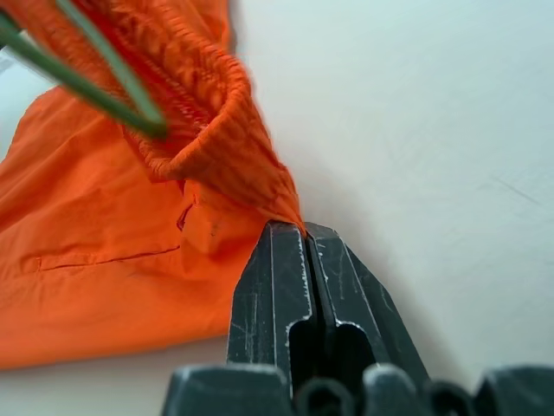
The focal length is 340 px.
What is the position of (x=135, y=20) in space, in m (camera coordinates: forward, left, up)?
(0.104, 0.042, 0.058)

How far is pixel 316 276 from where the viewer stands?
6.8cm

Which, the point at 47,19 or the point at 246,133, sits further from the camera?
the point at 47,19

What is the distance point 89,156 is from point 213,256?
144 mm

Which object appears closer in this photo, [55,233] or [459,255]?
[459,255]

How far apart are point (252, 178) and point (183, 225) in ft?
0.241

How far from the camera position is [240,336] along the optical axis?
0.056 meters

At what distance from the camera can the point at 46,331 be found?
15.7 centimetres

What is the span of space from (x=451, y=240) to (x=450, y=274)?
12mm

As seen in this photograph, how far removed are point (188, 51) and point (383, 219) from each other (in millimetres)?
85

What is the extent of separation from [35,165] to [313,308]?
25.1 centimetres

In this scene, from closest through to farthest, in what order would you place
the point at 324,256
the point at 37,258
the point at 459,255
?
the point at 324,256 → the point at 459,255 → the point at 37,258

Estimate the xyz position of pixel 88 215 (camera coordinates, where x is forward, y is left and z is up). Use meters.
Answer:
(0.187, 0.102, -0.004)

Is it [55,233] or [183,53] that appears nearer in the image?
[183,53]

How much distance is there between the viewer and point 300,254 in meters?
0.070

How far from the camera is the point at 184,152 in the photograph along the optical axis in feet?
0.252

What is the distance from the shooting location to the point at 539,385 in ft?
0.156

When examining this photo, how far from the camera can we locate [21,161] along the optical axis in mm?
245

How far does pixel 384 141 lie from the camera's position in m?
0.143

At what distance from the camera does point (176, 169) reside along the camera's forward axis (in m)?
0.079

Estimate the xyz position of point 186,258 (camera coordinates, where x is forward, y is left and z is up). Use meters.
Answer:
(0.141, 0.036, -0.021)

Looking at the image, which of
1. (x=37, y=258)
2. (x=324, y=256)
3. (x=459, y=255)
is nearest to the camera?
(x=324, y=256)
